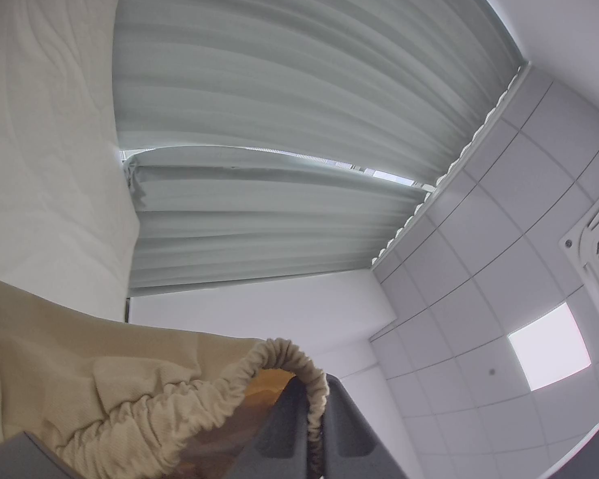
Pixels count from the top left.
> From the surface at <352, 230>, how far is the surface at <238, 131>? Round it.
~1.4 m.
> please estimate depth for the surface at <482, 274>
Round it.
~1.5 m.
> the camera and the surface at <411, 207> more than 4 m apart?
No.
